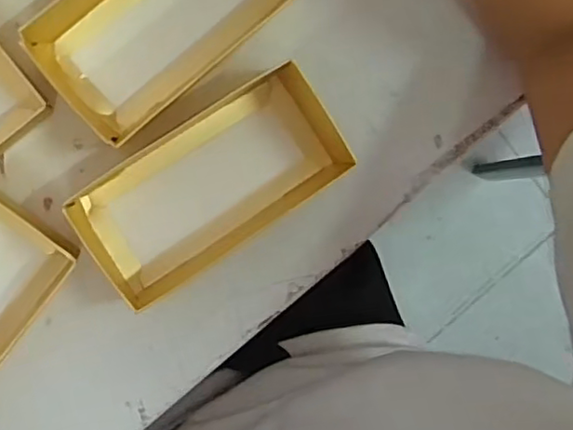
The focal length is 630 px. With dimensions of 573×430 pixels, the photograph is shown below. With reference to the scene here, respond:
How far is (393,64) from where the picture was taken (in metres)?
0.308

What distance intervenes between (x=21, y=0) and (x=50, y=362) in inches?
6.47

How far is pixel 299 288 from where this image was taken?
0.304 meters

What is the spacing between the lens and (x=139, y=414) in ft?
0.957

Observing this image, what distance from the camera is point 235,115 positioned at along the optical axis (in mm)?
288

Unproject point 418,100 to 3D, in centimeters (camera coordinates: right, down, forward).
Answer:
(6.3, -5.6, 31.4)

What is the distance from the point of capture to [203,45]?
0.281 metres

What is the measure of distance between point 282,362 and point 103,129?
0.684 ft

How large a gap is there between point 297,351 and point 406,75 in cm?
20.4

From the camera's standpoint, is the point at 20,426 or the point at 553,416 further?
the point at 20,426

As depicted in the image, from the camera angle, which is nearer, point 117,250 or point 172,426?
point 117,250

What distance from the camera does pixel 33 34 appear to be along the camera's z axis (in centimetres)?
24.7

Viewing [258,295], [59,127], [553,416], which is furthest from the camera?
[258,295]

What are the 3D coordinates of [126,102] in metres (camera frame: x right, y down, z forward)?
(-0.073, -0.051, 0.276)

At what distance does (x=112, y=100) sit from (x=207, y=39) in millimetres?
52

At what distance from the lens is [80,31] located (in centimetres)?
26.9

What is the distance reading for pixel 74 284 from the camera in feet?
0.912

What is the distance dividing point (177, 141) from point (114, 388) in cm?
11.9

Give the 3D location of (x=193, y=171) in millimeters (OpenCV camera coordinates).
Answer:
(-45, -21, 289)

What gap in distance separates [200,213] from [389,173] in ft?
0.307

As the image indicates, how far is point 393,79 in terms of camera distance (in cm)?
31.0

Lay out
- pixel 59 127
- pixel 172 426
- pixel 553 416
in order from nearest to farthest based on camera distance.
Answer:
pixel 553 416 → pixel 59 127 → pixel 172 426

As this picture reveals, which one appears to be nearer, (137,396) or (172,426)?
(137,396)
